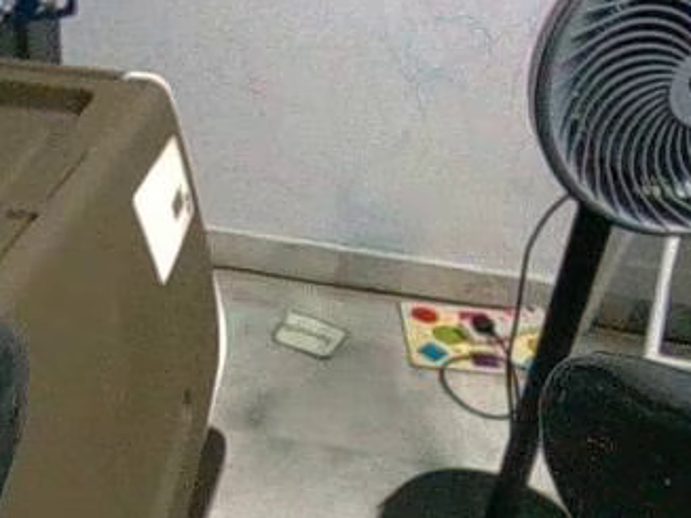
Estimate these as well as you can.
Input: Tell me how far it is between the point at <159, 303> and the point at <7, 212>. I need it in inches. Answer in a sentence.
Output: The Euclidean distance from the point at <159, 303> to the point at <7, 212> measures 4.4 inches.
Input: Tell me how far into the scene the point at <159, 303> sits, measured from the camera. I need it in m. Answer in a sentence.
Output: From where the picture was taken, the point at <159, 303> is about 0.437 meters away.
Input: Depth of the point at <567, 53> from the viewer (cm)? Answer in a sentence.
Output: The range from the camera to the point at <567, 53> is 73.9 centimeters.
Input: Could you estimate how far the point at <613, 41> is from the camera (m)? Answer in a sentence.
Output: The point at <613, 41> appears at a camera distance of 0.739 meters.
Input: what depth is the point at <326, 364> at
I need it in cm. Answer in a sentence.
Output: Looking through the camera, the point at <326, 364> is about 142.3 centimeters away.
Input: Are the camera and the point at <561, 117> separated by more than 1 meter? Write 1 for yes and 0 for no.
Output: 0
